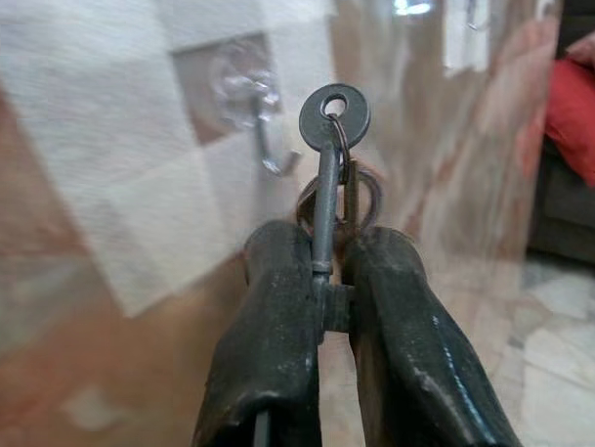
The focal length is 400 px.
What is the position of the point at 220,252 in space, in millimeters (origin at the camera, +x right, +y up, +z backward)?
(-21, -8, -105)

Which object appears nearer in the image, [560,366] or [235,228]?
[235,228]

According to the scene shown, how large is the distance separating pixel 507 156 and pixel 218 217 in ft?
1.258

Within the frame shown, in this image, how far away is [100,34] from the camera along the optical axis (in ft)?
0.244

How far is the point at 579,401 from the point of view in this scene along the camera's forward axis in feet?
3.185

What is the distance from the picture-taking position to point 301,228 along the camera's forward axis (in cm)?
10.8

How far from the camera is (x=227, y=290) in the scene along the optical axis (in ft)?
0.358

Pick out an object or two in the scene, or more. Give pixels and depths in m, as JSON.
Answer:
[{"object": "hook", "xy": [261, 132], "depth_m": 0.109}, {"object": "key", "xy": [329, 149], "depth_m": 0.110}]

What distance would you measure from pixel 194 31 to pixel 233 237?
0.051 m

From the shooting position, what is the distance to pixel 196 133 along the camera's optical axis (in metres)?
0.095

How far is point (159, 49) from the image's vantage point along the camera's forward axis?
0.084 m

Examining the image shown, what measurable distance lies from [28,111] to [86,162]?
1.3 cm

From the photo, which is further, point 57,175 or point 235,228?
point 235,228

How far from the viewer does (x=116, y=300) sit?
3.41 inches

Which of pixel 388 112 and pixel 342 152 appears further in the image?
pixel 388 112

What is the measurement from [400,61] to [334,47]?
52 mm

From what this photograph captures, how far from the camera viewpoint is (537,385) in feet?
3.345

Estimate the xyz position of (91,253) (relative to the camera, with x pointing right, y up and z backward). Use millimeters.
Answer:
(-42, -6, -81)
